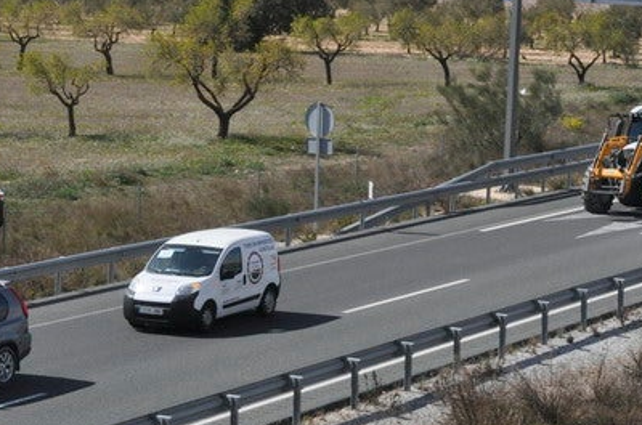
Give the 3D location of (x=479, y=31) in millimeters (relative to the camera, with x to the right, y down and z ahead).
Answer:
(7719, -8854, 78943)

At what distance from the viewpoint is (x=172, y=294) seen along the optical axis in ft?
76.5

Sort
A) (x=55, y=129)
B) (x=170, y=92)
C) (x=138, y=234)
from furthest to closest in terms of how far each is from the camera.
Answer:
(x=170, y=92) → (x=55, y=129) → (x=138, y=234)

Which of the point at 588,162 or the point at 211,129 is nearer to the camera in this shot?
the point at 588,162

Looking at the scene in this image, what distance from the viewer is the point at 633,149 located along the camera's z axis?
113ft

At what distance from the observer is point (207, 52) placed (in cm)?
5883

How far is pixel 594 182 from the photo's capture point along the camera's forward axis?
34166 mm

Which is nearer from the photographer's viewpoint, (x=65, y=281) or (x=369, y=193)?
(x=65, y=281)

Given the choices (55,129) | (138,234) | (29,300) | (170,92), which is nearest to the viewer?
(29,300)

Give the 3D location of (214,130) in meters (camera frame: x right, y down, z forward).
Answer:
(-3.84, -2.95, 58.65)

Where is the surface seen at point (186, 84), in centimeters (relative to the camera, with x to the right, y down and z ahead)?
(-495, -474, 6018)

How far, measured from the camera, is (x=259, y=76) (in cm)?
5748

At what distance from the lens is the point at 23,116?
62.9m

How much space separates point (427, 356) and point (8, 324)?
5501 mm

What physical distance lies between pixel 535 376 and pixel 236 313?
5.26m

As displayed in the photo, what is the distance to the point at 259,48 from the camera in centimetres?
5955

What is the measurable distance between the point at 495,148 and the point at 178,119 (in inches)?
851

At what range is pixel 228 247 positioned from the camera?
24034 millimetres

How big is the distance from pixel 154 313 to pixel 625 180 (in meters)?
13.9

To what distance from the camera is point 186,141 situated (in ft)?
181

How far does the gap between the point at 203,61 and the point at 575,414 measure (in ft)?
138

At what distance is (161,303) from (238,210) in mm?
11725

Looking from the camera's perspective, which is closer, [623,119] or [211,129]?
[623,119]
